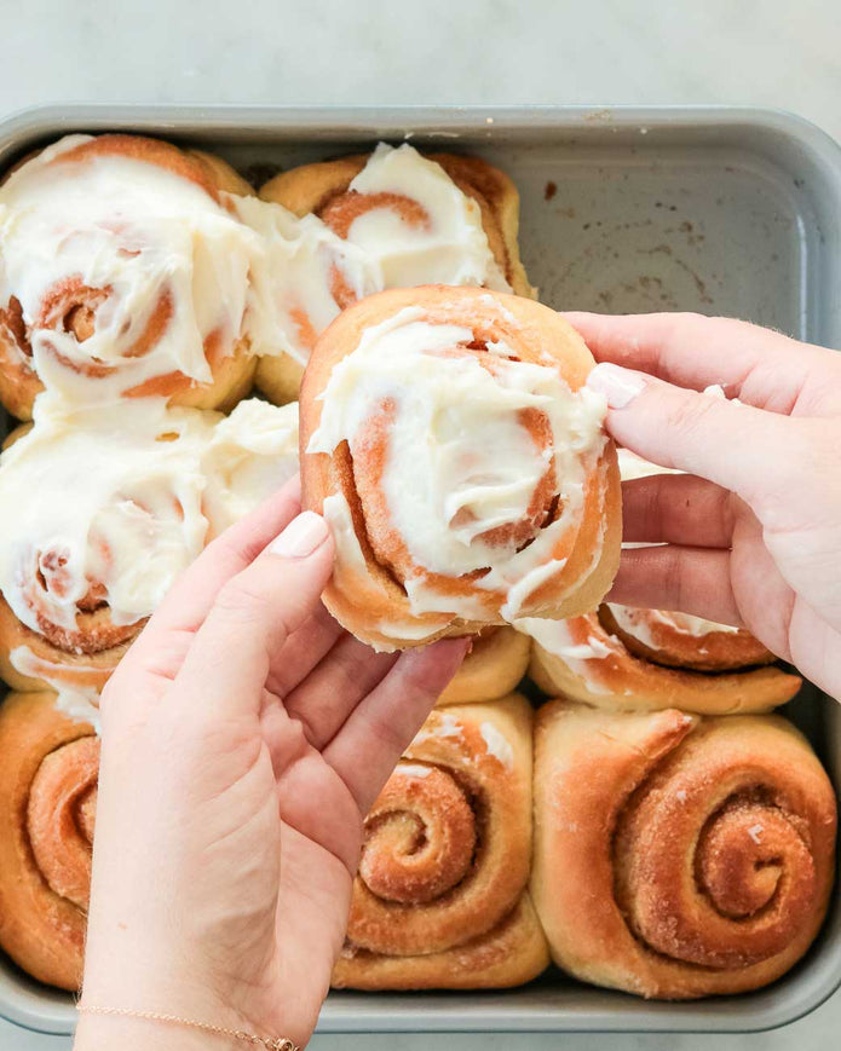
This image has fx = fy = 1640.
Operator: Estimate the frosted cinnamon roll near column 456, row 463's real width, not how big it looks in the image. [inches] Just the number.
Robot: 3.3
